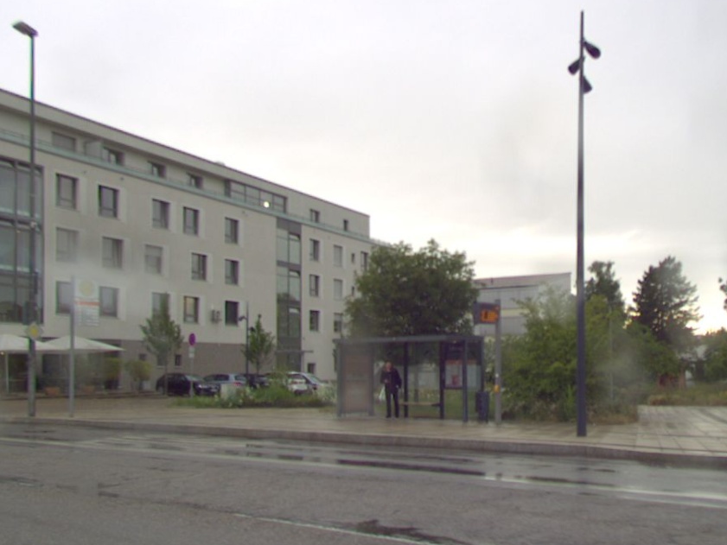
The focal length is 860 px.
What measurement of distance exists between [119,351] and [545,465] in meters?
45.5

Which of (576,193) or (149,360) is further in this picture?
(149,360)

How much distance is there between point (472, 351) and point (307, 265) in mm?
50304

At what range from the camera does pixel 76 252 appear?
52.7m

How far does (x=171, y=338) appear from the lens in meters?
51.5

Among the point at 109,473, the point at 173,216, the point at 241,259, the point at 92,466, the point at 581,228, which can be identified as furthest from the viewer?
the point at 241,259

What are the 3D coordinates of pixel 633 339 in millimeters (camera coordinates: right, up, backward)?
(10587, -2539, -32897)

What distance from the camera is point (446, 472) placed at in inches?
457

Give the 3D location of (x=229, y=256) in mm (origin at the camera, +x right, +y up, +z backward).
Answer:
(-9758, 1064, -65450)

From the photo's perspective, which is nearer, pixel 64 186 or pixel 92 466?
pixel 92 466

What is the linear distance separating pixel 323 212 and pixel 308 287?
8811mm

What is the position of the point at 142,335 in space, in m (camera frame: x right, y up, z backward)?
(-12.73, -3.63, -51.40)

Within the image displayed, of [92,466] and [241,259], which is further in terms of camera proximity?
[241,259]

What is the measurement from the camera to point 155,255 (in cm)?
5835

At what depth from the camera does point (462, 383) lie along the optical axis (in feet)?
84.2

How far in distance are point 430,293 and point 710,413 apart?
19.3m

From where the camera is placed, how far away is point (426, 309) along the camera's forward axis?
29.7 metres

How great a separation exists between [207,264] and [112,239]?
915 centimetres

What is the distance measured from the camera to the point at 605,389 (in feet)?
83.9

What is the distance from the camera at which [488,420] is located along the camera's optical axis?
1024 inches

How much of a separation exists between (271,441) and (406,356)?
1048cm

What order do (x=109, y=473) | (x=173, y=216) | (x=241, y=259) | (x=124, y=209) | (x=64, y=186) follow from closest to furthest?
(x=109, y=473) → (x=64, y=186) → (x=124, y=209) → (x=173, y=216) → (x=241, y=259)

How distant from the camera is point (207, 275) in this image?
63.0m
